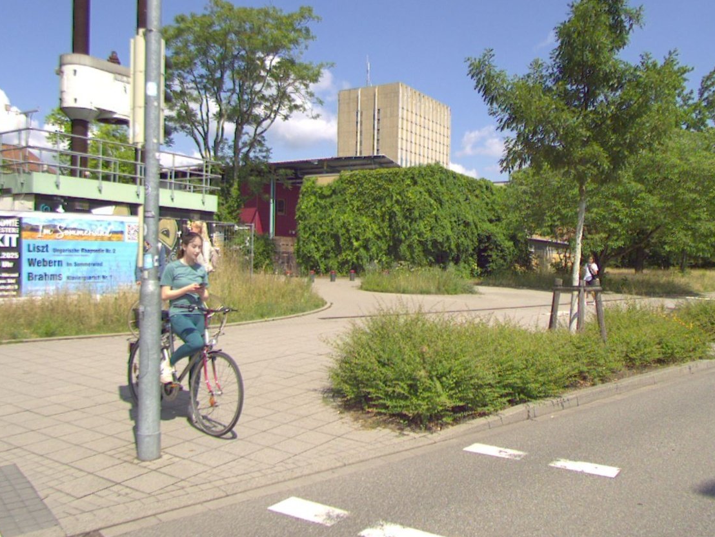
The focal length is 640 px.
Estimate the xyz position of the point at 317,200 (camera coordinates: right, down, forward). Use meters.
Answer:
(-2.25, -3.72, 36.33)

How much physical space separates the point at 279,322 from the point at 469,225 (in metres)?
23.5

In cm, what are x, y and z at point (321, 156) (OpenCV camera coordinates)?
(-292, -869, 5194)

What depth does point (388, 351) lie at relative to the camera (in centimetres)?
647

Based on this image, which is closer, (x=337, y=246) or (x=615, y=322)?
(x=615, y=322)

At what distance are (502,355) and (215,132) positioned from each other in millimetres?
37763

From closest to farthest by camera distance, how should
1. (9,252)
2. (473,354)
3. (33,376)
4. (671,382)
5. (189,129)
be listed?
(473,354) < (33,376) < (671,382) < (9,252) < (189,129)

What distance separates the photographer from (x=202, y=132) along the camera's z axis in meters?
42.3

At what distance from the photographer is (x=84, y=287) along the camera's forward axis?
11.3 meters

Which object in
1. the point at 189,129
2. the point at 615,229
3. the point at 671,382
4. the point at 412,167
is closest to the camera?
the point at 671,382

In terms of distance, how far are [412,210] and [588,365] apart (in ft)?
84.8

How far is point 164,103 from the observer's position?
509 centimetres

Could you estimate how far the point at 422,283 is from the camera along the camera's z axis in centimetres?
2312

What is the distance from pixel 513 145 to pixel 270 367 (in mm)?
4593

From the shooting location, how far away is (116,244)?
43.7 feet

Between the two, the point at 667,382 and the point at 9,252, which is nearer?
the point at 667,382

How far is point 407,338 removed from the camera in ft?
21.1

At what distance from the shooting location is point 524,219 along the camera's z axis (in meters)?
28.1

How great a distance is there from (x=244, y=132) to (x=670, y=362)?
1478 inches

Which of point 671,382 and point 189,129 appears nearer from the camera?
point 671,382

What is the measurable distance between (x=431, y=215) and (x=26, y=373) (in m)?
26.7

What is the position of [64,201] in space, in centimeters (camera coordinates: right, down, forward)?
(-612, -135, 1350)

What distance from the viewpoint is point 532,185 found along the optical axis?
27840mm
